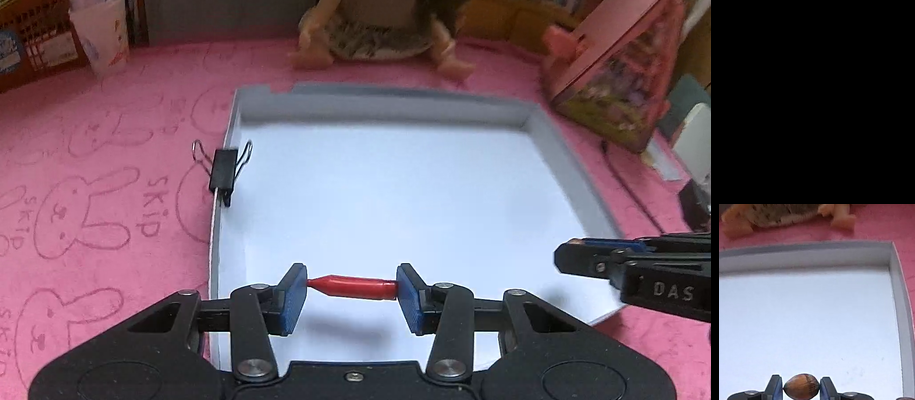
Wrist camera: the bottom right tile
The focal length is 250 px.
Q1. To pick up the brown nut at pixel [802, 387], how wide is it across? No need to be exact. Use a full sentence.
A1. The brown nut at pixel [802, 387] measures 0.02 m across.

